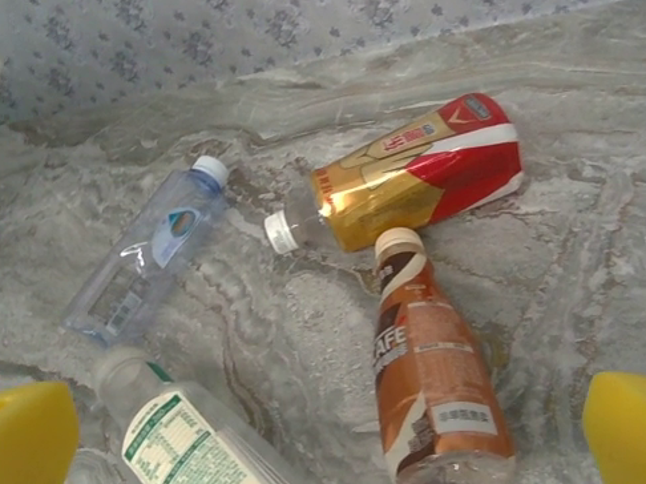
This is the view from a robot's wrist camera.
**Is the gap between the gripper fingertips and the bluish bottle at (144, 259) larger than 730 millimetres, measured in a straight line?**
nope

**Does the red-gold bottle at (423, 170) appear to the right of the jaws?**
yep

**When the bluish bottle at (144, 259) is the comparison point, does the white-green labelled bottle at (197, 459) sit closer to the camera or farther from it?**
closer

